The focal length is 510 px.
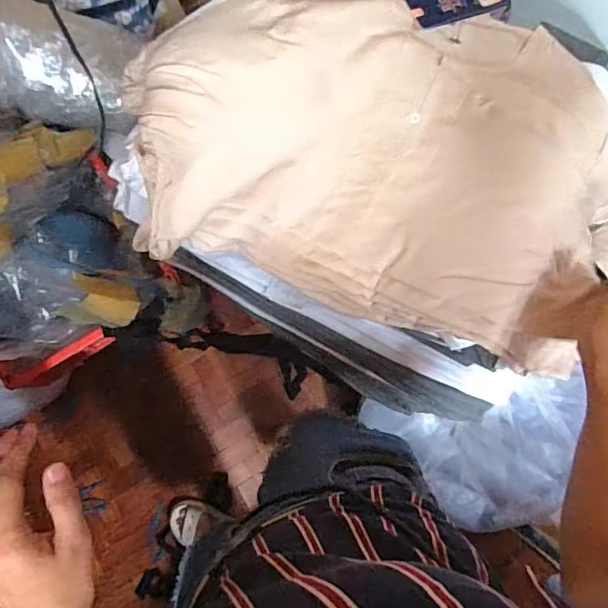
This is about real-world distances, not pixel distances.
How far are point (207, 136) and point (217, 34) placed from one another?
11.1 cm

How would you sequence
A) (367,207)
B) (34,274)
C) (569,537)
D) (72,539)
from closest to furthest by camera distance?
1. (72,539)
2. (569,537)
3. (367,207)
4. (34,274)

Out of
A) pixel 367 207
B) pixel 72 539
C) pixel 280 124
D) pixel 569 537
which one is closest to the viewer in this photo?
pixel 72 539

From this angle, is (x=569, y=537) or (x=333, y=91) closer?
(x=569, y=537)

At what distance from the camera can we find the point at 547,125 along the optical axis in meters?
0.550

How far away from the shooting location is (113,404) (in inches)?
46.11

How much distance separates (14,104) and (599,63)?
750 millimetres

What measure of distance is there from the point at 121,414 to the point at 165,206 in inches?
31.60

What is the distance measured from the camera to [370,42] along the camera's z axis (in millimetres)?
557

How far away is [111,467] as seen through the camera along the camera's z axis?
1.160 m

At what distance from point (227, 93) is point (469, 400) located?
1.501ft

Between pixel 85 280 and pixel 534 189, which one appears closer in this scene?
pixel 534 189

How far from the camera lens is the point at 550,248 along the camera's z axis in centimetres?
54.1

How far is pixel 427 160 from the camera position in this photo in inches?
22.81

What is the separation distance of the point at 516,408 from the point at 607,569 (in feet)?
2.554

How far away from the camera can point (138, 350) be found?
1.179 metres

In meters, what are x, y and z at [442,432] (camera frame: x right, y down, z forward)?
(0.280, 0.262, 1.016)

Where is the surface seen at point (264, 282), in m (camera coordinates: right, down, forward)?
(-0.053, -0.027, 0.684)

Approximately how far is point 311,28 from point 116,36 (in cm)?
39.9

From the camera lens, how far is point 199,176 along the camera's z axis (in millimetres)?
514

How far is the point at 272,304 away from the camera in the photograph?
2.334 feet

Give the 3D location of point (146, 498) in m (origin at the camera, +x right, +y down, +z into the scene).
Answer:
(-0.369, 0.458, 1.167)
